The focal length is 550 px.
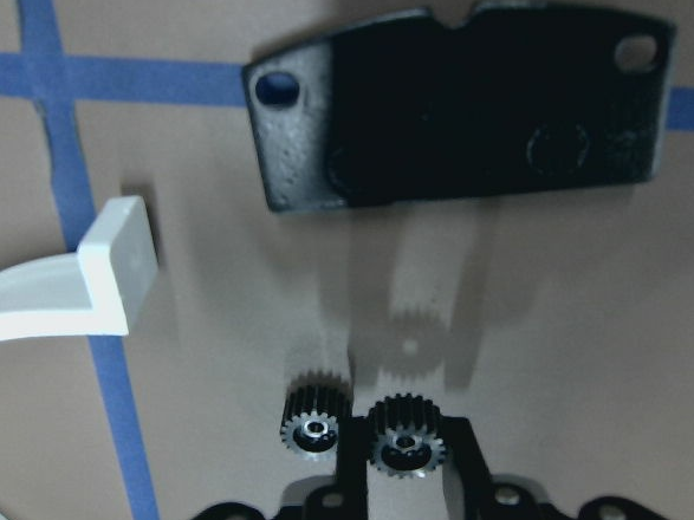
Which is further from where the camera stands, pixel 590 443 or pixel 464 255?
pixel 590 443

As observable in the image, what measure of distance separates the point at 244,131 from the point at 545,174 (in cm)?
7.0

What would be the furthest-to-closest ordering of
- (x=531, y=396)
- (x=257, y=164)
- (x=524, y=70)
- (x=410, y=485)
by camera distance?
(x=410, y=485) > (x=531, y=396) > (x=257, y=164) > (x=524, y=70)

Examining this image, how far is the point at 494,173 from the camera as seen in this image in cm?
12.1

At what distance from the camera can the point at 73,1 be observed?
0.117m

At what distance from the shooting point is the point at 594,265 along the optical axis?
144 millimetres

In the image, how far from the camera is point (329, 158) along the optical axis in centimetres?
12.1

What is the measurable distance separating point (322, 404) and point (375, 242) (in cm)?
5.2

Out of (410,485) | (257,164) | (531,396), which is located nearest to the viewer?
(257,164)

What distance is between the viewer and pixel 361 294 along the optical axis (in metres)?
0.151

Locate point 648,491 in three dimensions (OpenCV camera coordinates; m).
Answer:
(0.104, 0.080, 0.187)

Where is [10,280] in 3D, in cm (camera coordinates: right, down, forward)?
(-8.7, 0.5, 14.4)

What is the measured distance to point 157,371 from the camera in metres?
0.168

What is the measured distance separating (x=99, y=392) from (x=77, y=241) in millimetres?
54

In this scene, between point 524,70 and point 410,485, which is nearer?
point 524,70

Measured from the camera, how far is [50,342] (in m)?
0.163

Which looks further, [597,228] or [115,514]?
[115,514]

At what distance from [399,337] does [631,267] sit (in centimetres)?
6.6

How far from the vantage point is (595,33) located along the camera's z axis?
0.350ft

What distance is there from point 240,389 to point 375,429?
0.154 ft

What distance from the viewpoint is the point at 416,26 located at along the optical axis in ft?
0.352

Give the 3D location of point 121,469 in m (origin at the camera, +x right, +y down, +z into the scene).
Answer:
(-0.077, 0.072, 0.190)

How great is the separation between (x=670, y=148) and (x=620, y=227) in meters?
0.022
